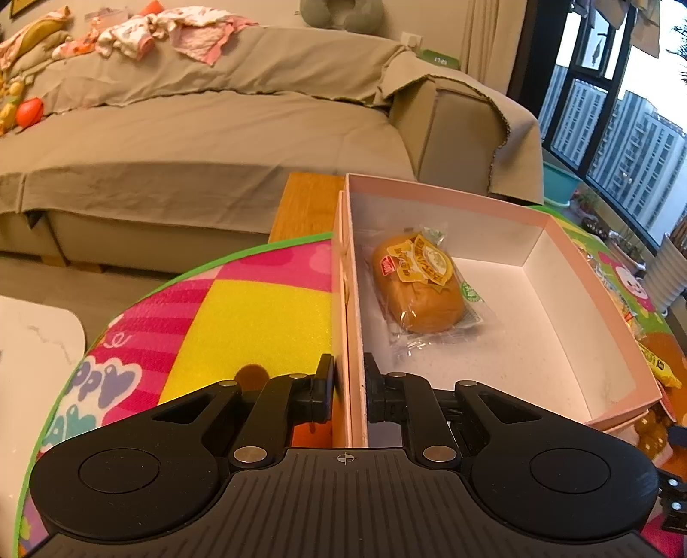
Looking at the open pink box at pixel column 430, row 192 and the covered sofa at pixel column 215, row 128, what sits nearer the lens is the open pink box.
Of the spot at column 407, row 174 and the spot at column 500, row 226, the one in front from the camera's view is the spot at column 500, row 226.
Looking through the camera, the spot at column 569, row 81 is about eighty-three inches away.
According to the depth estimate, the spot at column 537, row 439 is two inches from the camera.
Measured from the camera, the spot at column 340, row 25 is thirty-seven inches away.
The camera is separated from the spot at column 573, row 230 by fifteen inches.
